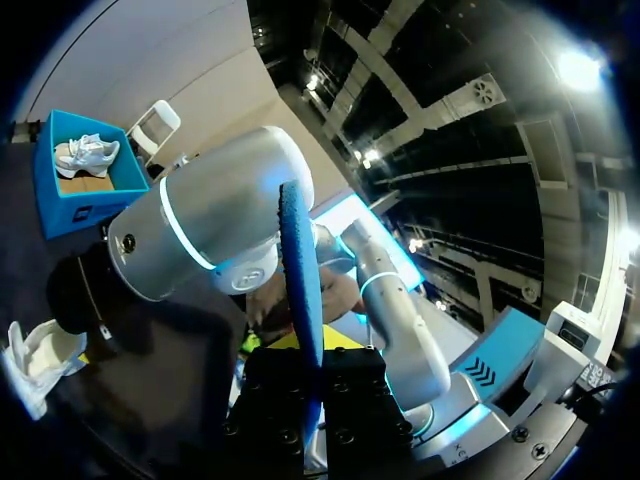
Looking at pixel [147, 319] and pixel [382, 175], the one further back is pixel [382, 175].
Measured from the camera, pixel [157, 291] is 0.14 m away.
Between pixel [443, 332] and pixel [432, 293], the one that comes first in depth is pixel [443, 332].
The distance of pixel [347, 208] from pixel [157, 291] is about 1.89 m.
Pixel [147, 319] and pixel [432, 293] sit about 8.19 m from each other.
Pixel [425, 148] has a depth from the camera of 4.07 m.
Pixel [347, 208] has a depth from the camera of 1.94 m.
